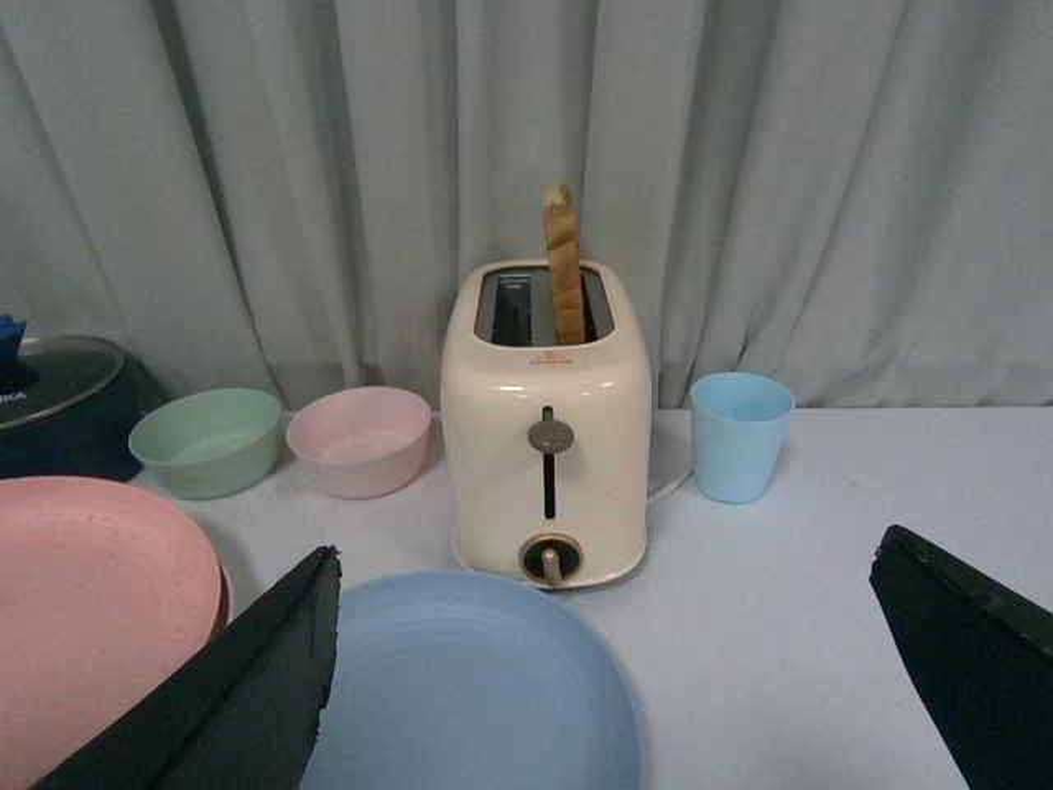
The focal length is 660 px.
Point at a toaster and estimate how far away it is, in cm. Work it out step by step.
Location: (547, 420)
Edges: (443, 423), (649, 423)
Apparent span = 649 - 443 = 206 px
Physical span ≈ 12.3 cm
Distance from the camera = focal length × physical span / apparent span = 660 × 12.3 / 206 = 39.4 cm
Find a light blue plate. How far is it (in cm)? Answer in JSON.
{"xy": [473, 682], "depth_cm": 37.7}
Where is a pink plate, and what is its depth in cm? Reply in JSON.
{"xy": [107, 568], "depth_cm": 45.7}
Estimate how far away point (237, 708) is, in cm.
7.3
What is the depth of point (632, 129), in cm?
47.6
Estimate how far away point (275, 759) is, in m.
0.08
